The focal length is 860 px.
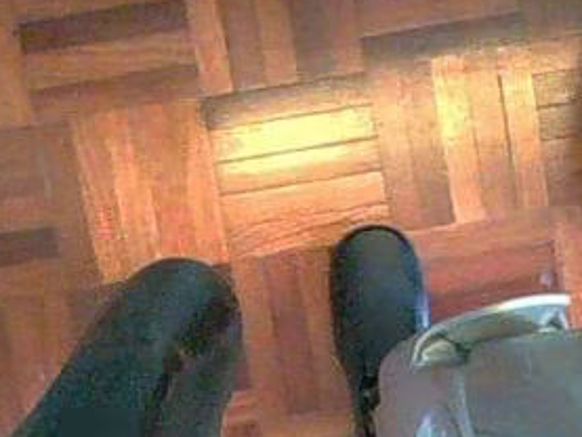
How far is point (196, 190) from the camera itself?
64.9 centimetres

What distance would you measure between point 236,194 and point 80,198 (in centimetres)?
11.5

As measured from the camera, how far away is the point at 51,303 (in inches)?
25.84

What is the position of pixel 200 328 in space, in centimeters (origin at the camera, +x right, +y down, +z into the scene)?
(-1.0, 1.2, 9.0)

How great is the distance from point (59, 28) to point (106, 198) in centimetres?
12.8

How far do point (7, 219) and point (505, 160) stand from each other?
376 mm

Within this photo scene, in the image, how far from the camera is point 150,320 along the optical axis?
0.279ft

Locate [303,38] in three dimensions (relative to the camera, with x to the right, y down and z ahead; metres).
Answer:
(0.009, -0.133, 0.643)

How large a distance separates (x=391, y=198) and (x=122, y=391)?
0.580 meters

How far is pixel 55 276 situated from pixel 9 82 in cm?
14.6

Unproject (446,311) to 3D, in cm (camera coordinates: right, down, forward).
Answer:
(11.9, 7.2, 64.6)

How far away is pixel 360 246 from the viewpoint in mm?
628

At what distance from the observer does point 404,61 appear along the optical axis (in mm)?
642

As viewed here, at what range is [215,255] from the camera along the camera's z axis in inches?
25.66

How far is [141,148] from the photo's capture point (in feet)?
2.132

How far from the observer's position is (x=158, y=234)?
65.1cm

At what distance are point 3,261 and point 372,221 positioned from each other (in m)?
0.278

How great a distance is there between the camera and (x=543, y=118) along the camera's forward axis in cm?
64.0
